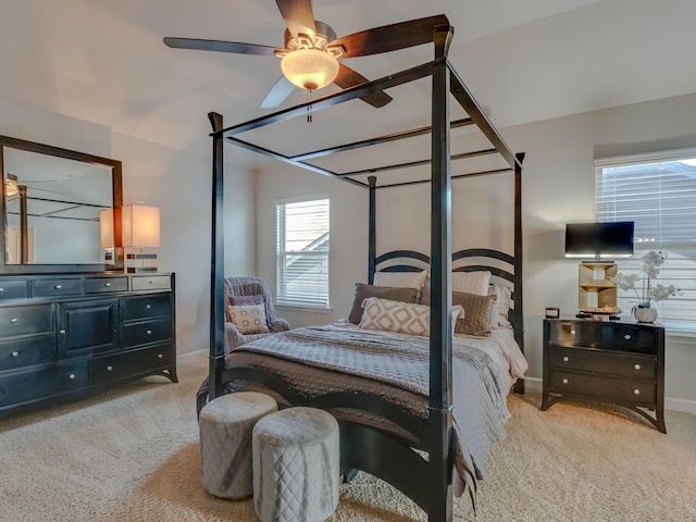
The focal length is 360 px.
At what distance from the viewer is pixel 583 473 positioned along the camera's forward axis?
204 centimetres

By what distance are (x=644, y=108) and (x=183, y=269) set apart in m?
4.87

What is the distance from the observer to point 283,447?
5.08 feet

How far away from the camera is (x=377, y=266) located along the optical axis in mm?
4176

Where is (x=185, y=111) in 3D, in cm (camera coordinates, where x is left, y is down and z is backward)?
(167, -154, -369)

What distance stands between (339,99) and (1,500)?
263cm

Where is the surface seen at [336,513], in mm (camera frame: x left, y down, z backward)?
(55, 1222, -1734)

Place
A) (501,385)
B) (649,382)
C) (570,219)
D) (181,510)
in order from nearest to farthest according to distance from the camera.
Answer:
(181,510) < (501,385) < (649,382) < (570,219)

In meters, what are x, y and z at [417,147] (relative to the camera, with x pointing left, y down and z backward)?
(-0.77, -1.26, -3.99)

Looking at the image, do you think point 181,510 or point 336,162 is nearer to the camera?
point 181,510

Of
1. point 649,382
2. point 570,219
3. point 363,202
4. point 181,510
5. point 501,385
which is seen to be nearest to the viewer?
point 181,510

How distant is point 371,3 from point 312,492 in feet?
9.07

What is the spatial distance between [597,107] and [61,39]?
4.30m

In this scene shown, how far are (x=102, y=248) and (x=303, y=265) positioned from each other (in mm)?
2267

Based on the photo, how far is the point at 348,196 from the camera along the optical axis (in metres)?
4.43

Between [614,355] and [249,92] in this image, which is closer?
[614,355]

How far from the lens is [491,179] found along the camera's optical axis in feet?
11.8

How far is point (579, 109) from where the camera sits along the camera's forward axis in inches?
125

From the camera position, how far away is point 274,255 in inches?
203

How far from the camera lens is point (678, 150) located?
286 cm

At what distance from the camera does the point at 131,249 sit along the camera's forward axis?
380 cm

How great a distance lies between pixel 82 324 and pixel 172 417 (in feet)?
3.69

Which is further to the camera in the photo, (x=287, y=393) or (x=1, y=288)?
(x=1, y=288)
